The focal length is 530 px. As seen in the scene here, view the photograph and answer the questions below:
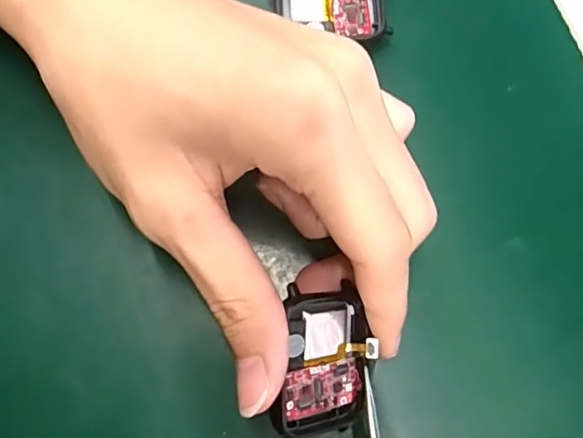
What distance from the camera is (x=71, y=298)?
0.193m

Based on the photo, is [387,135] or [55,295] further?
[55,295]

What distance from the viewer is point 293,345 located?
162mm

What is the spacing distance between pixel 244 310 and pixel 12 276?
0.318ft

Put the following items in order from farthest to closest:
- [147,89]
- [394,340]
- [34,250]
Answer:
[34,250] → [394,340] → [147,89]

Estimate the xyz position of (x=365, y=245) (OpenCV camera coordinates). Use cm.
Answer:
(2.1, 0.7, 14.7)

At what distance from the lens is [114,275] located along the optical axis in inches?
7.64

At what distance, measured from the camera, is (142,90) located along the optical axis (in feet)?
0.459

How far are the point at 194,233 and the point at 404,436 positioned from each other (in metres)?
0.102

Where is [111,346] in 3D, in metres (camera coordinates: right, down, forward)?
(-0.064, 0.045, 0.190)

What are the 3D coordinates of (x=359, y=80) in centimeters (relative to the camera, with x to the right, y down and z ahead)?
(1.9, -3.8, 14.5)

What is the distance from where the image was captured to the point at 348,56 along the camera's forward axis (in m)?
0.143

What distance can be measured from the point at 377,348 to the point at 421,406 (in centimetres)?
3.2

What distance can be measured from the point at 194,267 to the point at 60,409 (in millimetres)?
80

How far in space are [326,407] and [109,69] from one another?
0.394 feet

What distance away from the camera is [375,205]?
5.63 inches

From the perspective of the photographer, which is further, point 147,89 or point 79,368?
point 79,368

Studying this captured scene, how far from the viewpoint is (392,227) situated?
0.147 m

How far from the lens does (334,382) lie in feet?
0.572

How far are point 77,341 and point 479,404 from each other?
14.4 cm

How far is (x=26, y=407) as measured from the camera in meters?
0.184

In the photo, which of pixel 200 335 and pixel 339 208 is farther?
pixel 200 335

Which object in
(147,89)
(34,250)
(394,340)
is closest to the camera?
(147,89)
